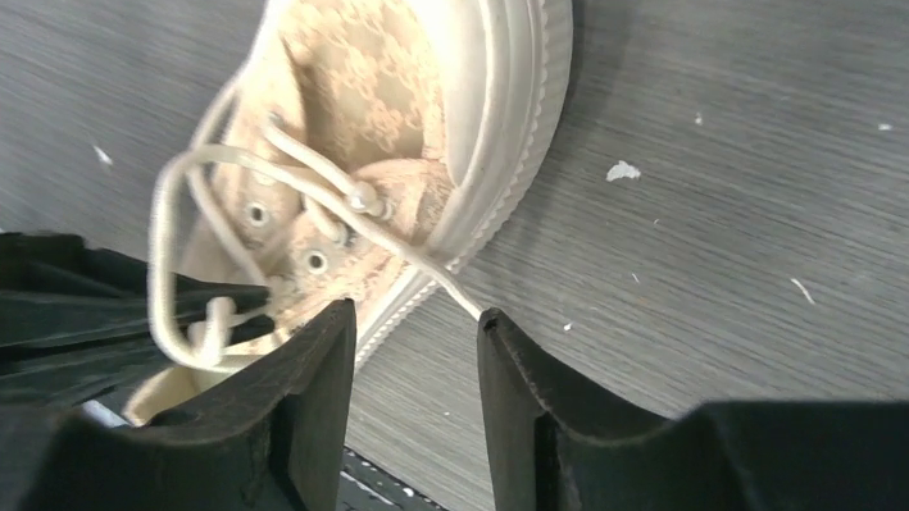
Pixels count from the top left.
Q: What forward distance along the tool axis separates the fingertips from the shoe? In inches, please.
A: 2.6 in
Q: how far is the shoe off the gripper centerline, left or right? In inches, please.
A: left by 0.3 in
